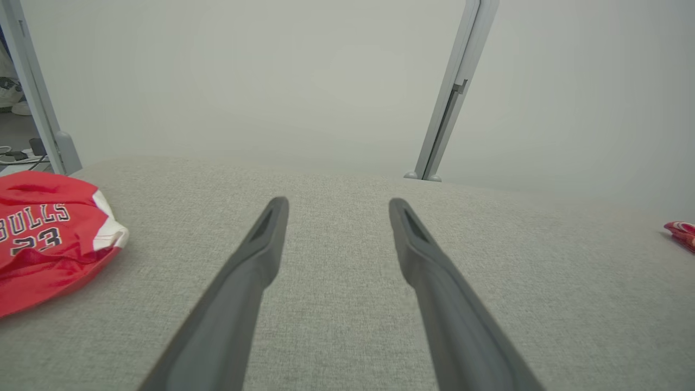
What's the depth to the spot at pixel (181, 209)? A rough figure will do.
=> Approximately 29 centimetres.
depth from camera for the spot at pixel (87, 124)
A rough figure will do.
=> Looks like 68 centimetres.
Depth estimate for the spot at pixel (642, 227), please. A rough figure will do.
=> Around 41 centimetres.
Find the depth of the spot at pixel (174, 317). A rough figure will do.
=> 19 centimetres.
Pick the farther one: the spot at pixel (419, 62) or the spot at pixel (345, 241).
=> The spot at pixel (419, 62) is further away.
